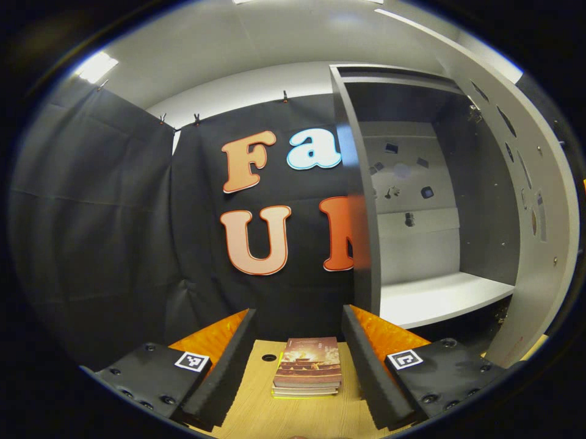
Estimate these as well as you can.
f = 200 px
In terms of distance to the camera, which is greater: the grey cabinet at (362,201) or the point at (257,134)?
Answer: the point at (257,134)
Where along the depth axis is the point at (397,263), counting from the camera, in centimetres?
Answer: 51.9 centimeters
For this image, is the camera closer to the point at (343,271) or not, when compared with the point at (427,232)?
Answer: nope
What is the distance between the camera and the point at (456,243), in centimetres?
Answer: 47.0 centimeters
What depth would a depth sensor at the camera report for the point at (416,185), in centimetres?
Answer: 53.1 centimeters
Can you measure the point at (257,134) to the grey cabinet at (362,201), in centimetres?
Answer: 76.4 centimeters
